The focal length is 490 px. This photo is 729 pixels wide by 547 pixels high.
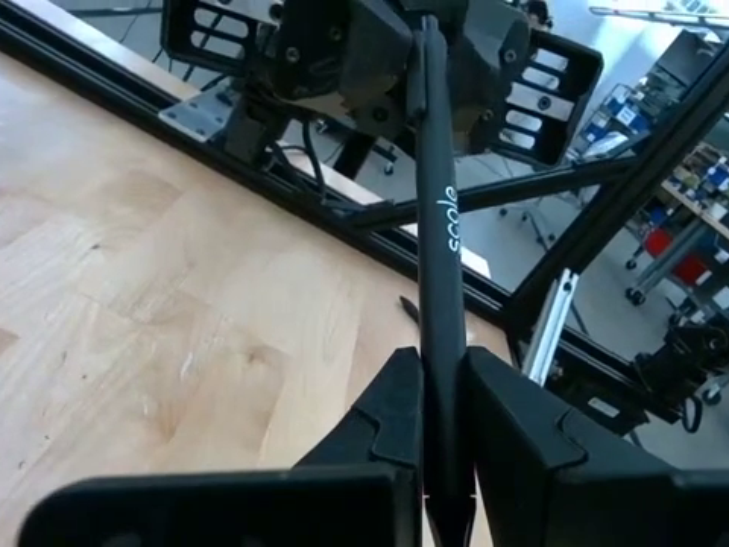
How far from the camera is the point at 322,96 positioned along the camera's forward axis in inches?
7.13

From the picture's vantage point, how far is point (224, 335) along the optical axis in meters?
0.342

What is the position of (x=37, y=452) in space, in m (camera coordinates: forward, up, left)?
(0.228, -0.080, 0.146)

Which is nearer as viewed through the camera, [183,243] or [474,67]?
[474,67]

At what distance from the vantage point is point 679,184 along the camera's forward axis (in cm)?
426.5

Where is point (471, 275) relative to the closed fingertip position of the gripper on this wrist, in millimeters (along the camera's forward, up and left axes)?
(497, 17, -117)

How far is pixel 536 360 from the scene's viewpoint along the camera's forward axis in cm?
49.4

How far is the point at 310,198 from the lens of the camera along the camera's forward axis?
20.96 inches

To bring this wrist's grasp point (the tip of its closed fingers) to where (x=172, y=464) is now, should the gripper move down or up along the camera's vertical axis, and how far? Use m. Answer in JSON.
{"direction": "down", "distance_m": 0.077}

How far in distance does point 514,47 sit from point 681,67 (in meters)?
5.170

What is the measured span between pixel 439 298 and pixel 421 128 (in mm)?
48

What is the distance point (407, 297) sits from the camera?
515 mm

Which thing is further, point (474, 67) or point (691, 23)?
point (691, 23)

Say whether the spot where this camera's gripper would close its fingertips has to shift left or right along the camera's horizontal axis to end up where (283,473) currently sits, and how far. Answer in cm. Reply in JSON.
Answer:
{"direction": "left", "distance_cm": 2.3}

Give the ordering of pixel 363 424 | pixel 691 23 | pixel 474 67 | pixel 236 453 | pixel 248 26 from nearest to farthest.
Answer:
pixel 363 424 < pixel 474 67 < pixel 248 26 < pixel 236 453 < pixel 691 23

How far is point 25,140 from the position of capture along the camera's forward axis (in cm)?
39.5

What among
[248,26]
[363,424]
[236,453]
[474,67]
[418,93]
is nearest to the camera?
[363,424]

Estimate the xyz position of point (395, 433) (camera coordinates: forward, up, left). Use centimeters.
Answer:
(6.7, -2.2, -0.4)

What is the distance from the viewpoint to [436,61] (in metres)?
0.136

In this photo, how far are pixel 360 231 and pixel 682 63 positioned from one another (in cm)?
496.6

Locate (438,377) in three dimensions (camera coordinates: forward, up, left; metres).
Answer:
(0.094, -0.020, -0.014)

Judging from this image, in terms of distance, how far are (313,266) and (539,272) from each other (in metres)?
0.256

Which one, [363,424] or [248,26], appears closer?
[363,424]

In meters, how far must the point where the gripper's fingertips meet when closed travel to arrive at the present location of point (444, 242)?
0.027

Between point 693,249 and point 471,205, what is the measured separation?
159.61 inches

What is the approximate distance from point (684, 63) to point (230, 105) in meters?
4.981

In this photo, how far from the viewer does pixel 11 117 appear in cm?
40.9
